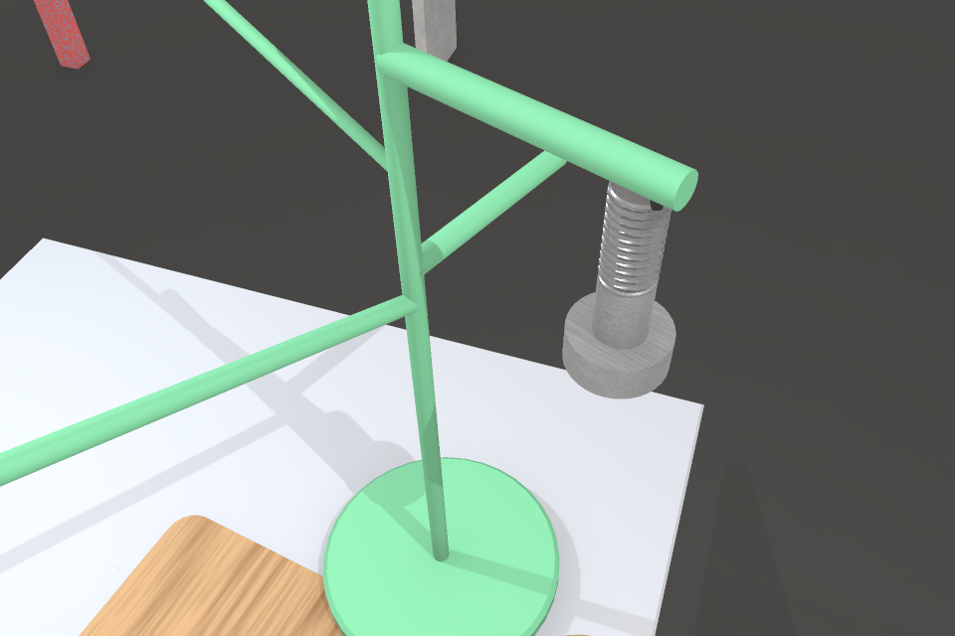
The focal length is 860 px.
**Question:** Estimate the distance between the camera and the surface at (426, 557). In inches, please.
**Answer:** 21.3 inches

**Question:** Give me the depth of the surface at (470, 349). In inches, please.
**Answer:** 26.8 inches

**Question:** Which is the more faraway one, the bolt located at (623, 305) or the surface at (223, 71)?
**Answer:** The surface at (223, 71)

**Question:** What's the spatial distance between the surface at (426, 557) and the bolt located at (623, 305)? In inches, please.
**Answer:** 12.6 inches

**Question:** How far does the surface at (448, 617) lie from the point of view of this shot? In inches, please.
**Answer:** 20.3 inches

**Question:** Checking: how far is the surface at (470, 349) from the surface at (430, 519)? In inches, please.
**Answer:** 7.9 inches

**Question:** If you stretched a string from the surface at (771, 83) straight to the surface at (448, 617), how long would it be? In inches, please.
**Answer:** 81.3 inches

